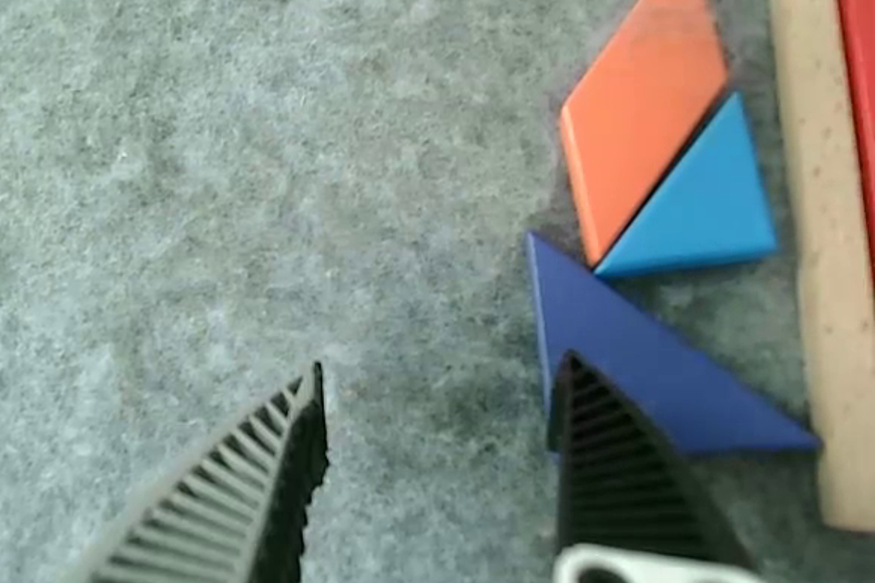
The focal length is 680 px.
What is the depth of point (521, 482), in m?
0.142
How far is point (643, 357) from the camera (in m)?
0.132
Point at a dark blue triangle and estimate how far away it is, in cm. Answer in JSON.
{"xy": [648, 362], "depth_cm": 13.2}
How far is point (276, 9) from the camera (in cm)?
18.2
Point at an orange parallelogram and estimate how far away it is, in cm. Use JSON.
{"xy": [645, 98], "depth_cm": 14.5}
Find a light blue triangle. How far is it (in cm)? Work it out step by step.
Pixel: (702, 204)
Opposite edges: (663, 180), (762, 256)
Apparent size = √((762 - 663)² + (256 - 180)²) = 125 px
Actual size ≈ 2.4 cm
Depth = focal length × actual size / apparent size = 680 × 2.4 / 125 = 13.1 cm
